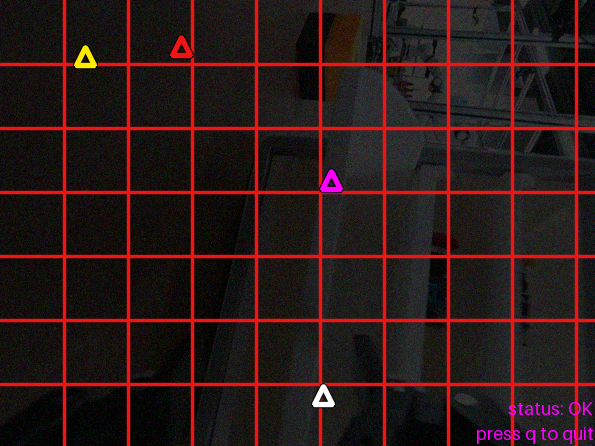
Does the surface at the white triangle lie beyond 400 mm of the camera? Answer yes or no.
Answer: no
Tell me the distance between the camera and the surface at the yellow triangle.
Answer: 131 mm
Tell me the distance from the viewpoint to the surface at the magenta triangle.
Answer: 195 mm
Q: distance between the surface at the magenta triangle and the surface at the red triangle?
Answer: 106 mm
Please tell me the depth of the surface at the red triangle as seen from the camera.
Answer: 188 mm
